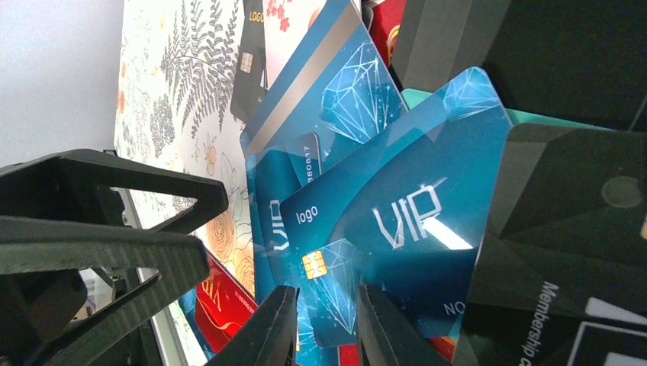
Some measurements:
**Question:** Which of the two, the red VIP card @ x=225, y=306 or the blue VIP credit card @ x=384, y=220, is farther from the gripper's fingertips right now?
**Answer:** The red VIP card

**Question:** As seen in the frame, on which horizontal side of the fingertips is the black card @ x=555, y=313?
**Answer:** Right

**Question:** Which way, closer to the camera or farther from it, must the black card @ x=555, y=313 be carried to arrive at the blue VIP credit card @ x=384, y=220?
**Answer:** Farther

**Question:** Considering only the vertical axis of the image, is the black card @ x=555, y=313 down or up from the blue VIP credit card @ x=384, y=220?
**Answer:** Down

